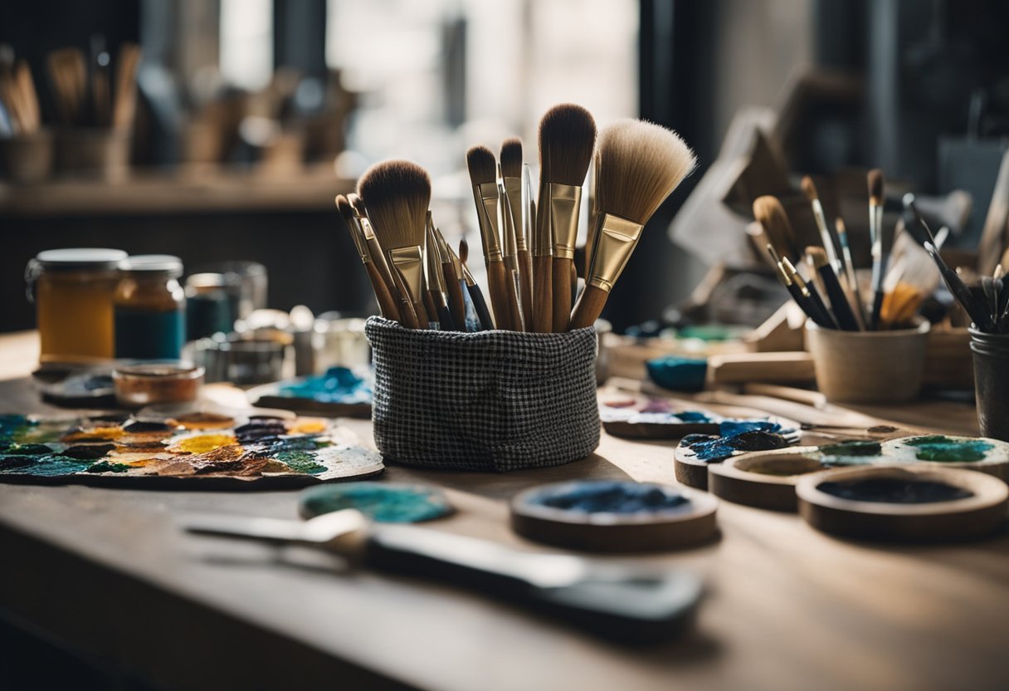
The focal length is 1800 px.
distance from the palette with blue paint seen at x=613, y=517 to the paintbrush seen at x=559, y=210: 7.1 inches.
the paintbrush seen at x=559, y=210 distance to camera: 32.8 inches.
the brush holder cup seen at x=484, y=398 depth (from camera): 32.5 inches.
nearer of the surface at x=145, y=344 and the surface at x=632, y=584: The surface at x=632, y=584.
